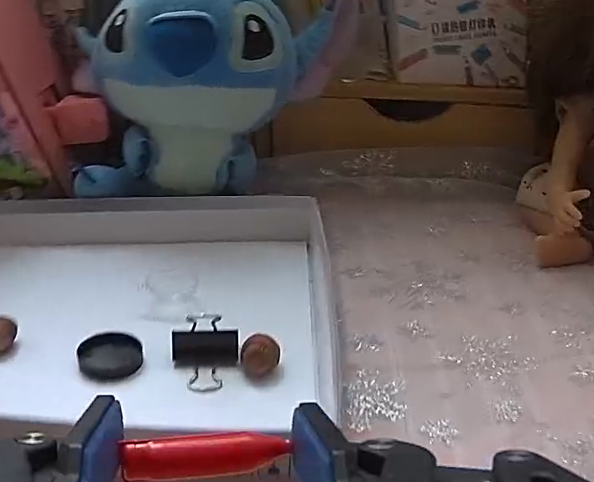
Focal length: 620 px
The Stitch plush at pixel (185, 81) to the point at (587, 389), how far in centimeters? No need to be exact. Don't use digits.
thirty centimetres
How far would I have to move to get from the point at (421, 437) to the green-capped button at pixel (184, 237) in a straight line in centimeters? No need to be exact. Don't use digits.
not visible
